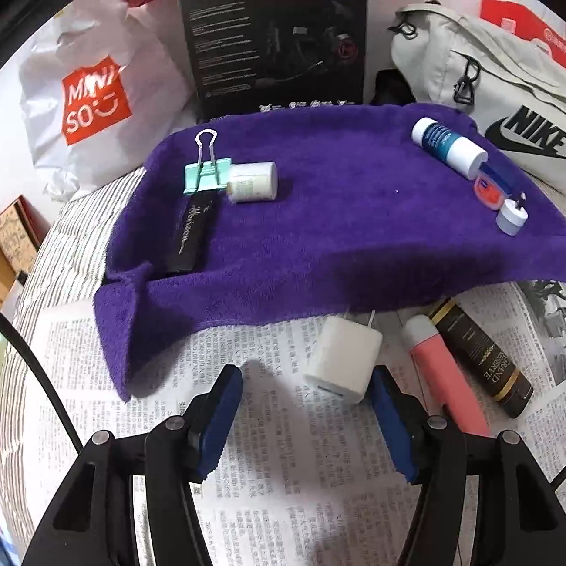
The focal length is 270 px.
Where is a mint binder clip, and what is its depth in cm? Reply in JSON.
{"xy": [207, 172], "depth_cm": 18.9}
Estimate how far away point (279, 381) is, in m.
0.12
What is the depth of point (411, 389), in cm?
11.8
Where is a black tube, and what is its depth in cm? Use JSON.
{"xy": [189, 235], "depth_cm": 15.8}
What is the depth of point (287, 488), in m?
0.10
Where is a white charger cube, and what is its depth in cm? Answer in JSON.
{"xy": [344, 359], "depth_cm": 10.3}
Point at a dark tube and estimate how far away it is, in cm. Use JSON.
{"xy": [481, 353], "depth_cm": 11.4}
